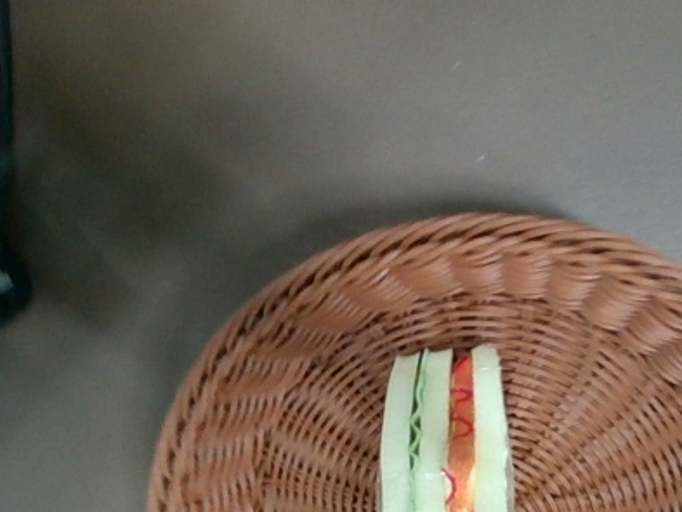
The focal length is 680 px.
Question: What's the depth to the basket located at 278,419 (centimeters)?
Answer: 32.3

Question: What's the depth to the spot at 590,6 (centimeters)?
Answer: 29.9

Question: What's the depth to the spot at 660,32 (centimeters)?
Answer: 29.4

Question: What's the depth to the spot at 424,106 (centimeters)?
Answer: 31.5

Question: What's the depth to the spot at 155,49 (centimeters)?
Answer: 33.6

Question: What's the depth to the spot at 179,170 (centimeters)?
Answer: 33.8

